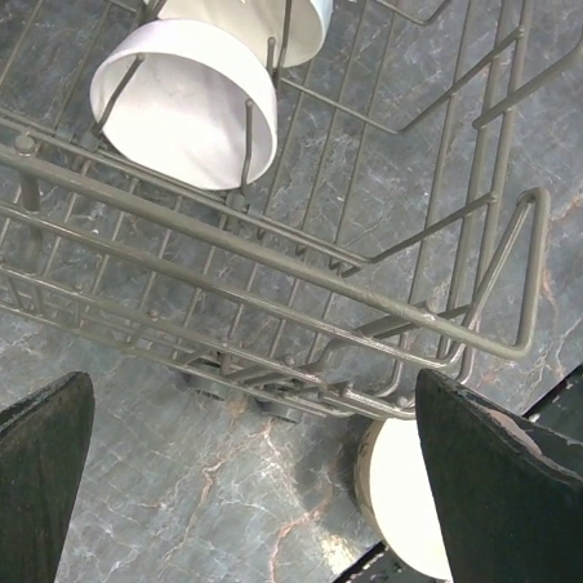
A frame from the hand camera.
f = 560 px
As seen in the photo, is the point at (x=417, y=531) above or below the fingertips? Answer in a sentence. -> The point at (x=417, y=531) appears below the fingertips in the photo.
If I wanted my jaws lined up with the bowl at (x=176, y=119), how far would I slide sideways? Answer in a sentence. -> The horizontal offset in the image from the tool tip to the bowl at (x=176, y=119) is 1.9 inches left.
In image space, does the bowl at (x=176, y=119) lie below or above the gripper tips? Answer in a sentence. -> In the 2D image, the bowl at (x=176, y=119) is above the gripper tips.
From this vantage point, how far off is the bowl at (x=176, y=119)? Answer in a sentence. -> The bowl at (x=176, y=119) has a depth from the camera of 14.0 inches.
